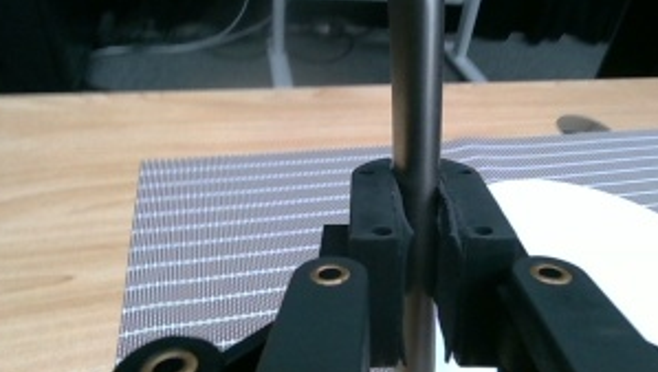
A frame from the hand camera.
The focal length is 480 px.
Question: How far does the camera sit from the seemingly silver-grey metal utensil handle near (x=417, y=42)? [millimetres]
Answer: 82

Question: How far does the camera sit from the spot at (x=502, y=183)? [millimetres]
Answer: 295

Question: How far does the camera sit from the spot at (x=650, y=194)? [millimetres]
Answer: 328

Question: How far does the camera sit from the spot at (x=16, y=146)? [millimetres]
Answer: 317

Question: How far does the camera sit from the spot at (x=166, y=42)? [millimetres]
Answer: 1802

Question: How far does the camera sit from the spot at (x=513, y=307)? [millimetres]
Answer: 69

